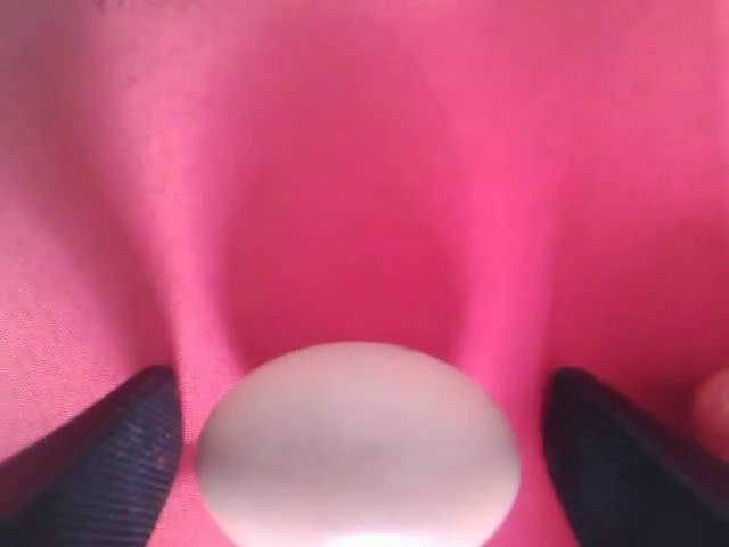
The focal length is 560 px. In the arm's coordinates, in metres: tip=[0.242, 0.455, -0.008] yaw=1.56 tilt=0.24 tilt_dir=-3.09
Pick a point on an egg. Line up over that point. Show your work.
Egg: pixel (359, 446)
Where the gripper would land: (369, 407)
Gap right in the image ≈ -0.002 m
Gap up in the image ≈ 0.006 m (as if seen from straight overhead; perspective puts the point's pixel below the landing spot)
Image right, in the arm's axes = (cos(yaw), sin(yaw)) = (cos(1.56), sin(1.56)) = (0.011, 1.000)
Image up, in the arm's axes = (-sin(yaw), cos(yaw)) = (-1.000, 0.011)
Move = gap right · image right + gap up · image up = -0.002 · (0.011, 1.000) + 0.006 · (-1.000, 0.011) = (-0.006, -0.002) m
New position = tip + move = (0.242, 0.455) + (-0.006, -0.002) = (0.236, 0.453) m
Length of the move = √((-0.006)² + (-0.002)²) = 0.006 m
Already lined up (within 0.02 m)? 0.006 < 0.02, so yes
